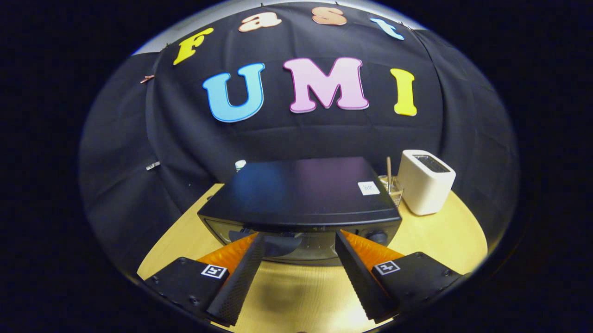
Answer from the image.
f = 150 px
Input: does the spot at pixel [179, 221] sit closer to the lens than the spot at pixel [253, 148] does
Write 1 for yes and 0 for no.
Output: 1
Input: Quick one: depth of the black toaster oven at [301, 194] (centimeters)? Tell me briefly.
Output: Approximately 23.9 centimeters.
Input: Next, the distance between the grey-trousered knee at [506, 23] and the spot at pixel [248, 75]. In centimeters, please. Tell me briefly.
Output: This photo doesn't show any grey-trousered knee.
